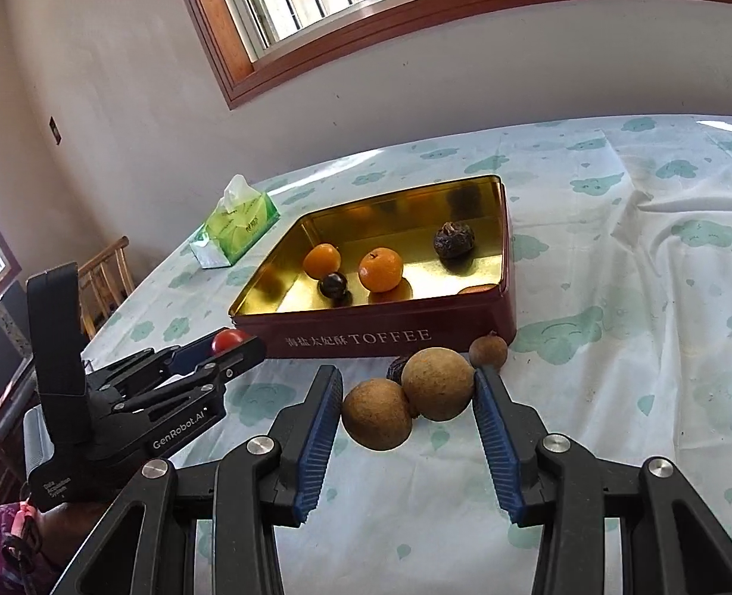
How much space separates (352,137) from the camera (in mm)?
840

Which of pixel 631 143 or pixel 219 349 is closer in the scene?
pixel 219 349

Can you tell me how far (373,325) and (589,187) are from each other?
28.7 centimetres

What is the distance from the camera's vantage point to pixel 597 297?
0.708 feet

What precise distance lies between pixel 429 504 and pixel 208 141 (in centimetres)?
123.3

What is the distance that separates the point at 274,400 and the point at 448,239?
0.201m

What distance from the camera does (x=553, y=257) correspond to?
0.912 feet

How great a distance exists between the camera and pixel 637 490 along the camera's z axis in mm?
57

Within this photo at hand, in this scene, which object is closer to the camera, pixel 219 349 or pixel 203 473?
pixel 203 473

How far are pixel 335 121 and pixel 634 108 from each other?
68.0 cm

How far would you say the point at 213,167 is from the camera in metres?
1.142

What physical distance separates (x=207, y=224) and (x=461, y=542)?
0.536 meters

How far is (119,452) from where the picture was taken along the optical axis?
4.93 inches

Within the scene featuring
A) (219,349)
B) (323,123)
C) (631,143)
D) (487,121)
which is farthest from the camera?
(323,123)

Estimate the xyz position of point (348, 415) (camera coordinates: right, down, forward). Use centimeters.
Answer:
(-0.6, 3.8, 11.4)

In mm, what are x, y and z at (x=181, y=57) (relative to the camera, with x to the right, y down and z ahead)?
(-610, -740, 871)

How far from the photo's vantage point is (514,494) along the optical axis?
0.066m

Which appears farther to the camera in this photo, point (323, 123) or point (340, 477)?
point (323, 123)

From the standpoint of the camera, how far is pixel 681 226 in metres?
0.231

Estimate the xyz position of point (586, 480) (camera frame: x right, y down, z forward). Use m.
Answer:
(0.045, 0.039, 0.059)

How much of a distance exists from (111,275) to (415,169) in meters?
1.266

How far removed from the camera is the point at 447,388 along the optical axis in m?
0.109

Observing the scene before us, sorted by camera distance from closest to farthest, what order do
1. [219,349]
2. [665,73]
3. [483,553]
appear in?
[483,553] < [219,349] < [665,73]
